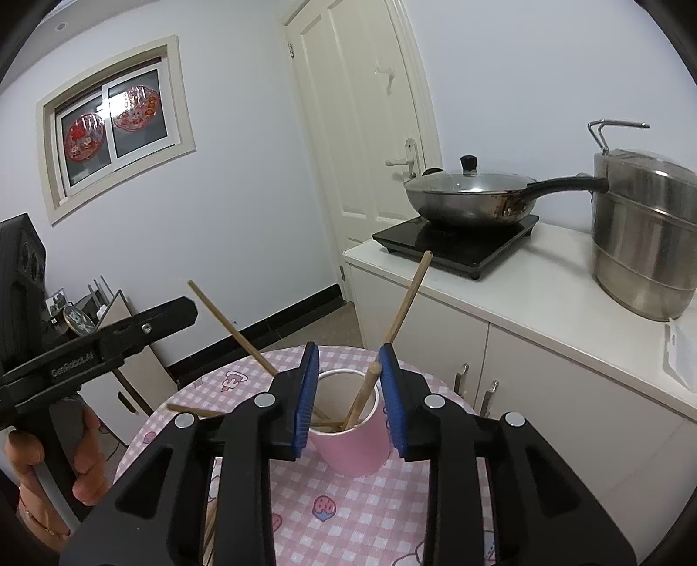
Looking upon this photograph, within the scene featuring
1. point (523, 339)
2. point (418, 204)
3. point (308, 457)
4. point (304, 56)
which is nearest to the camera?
point (308, 457)

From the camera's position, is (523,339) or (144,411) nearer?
(523,339)

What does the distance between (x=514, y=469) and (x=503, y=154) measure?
0.83 meters

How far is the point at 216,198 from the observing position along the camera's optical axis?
4.476 feet

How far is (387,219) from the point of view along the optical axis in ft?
4.06

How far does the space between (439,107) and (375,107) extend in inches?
12.92

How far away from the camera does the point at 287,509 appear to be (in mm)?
215

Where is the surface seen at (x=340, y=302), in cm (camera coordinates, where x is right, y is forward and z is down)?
(-5.2, 194.6, 13.5)

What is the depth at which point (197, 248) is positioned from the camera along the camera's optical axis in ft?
4.55

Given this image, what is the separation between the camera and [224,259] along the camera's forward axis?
1.50 m

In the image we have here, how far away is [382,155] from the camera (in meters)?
1.06

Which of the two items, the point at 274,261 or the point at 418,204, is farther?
the point at 274,261

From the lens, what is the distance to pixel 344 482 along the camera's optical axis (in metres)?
0.24

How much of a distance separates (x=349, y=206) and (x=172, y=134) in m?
1.17

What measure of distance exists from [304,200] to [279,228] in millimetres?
241

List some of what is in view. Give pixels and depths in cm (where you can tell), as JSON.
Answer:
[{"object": "steel steamer pot", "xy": [645, 235]}, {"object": "lidded wok", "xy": [471, 196], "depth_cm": 42.6}, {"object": "white counter", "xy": [545, 296], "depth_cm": 34.5}]

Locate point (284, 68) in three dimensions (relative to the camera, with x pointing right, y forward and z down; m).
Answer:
(-0.398, 1.272, -1.372)

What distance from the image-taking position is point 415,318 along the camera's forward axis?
50.9cm
